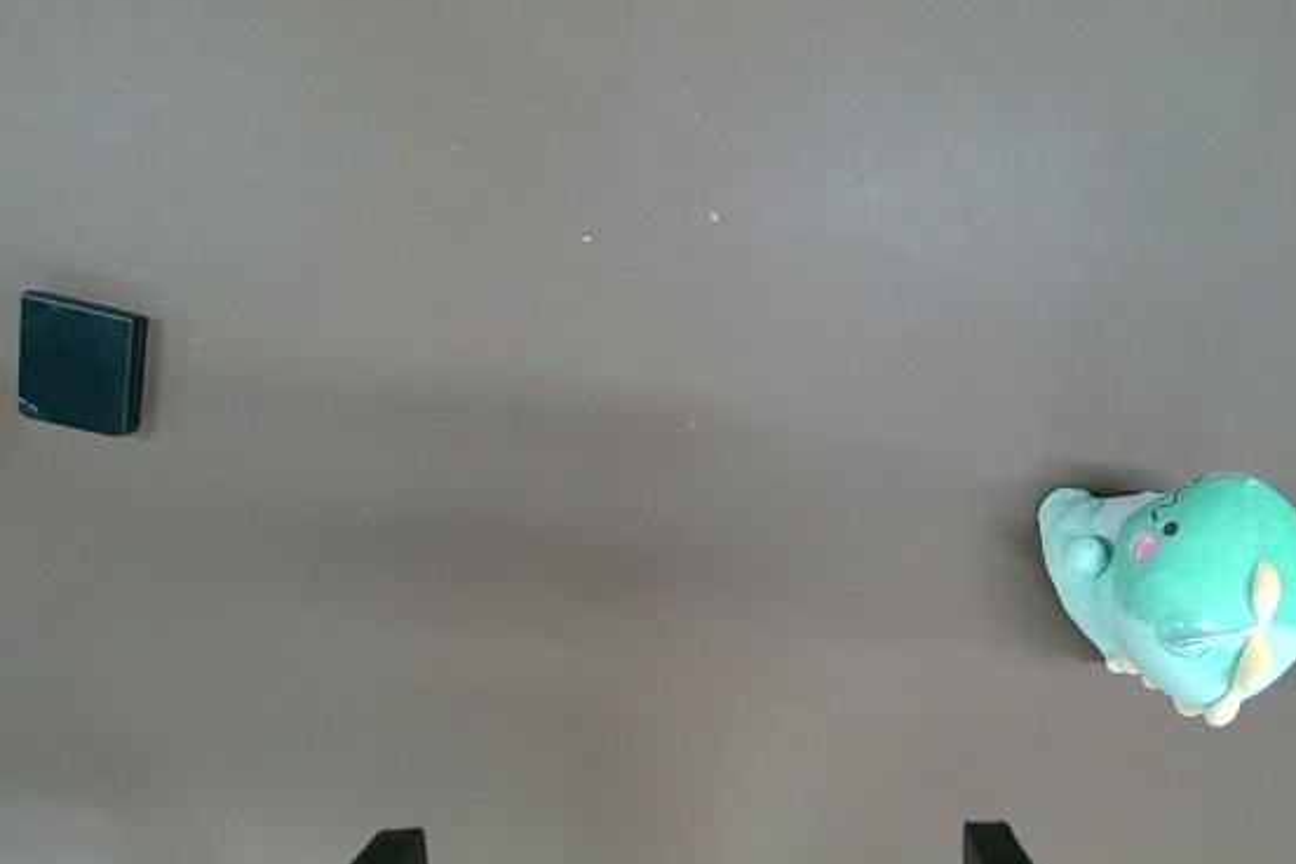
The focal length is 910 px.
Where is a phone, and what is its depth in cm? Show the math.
Location: (83, 365)
Endpoints: (76, 428), (85, 302)
Size in the image = √((85 - 76)² + (428 - 302)²) = 126 px
Physical size ≈ 8.5 cm
Distance from the camera = focal length · physical size / size in the image = 910 · 8.5 / 126 = 61.4 cm
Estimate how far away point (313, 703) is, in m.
0.666
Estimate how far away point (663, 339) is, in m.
0.596
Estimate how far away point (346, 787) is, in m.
0.683
